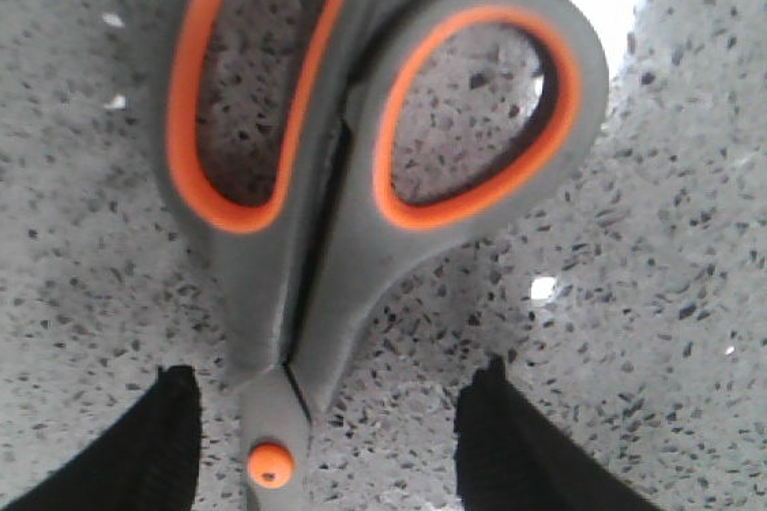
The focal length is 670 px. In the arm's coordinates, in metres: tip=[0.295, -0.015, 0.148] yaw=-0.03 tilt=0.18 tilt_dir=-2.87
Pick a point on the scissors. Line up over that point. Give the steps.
Scissors: pixel (346, 187)
Going straight down, the gripper lands at: (349, 342)
Offset right in the image: about -0.002 m
Offset up in the image: about 0.033 m
Image right, in the arm's axes = (cos(yaw), sin(yaw)) = (cos(-0.03), sin(-0.03)) = (1.000, -0.030)
Image up, in the arm's axes = (-sin(yaw), cos(yaw)) = (0.030, 1.000)
Move = offset right * image right + offset up * image up = -0.002 * (1.000, -0.030) + 0.033 * (0.030, 1.000) = (-0.001, 0.033) m
Goal = tip + move = (0.295, -0.015) + (-0.001, 0.033) = (0.294, 0.018) m
Distance to move = sqrt((-0.001)^2 + 0.033^2) = 0.033 m
Already lined up (within 0.02 m)? 0.033 >= 0.02, so no
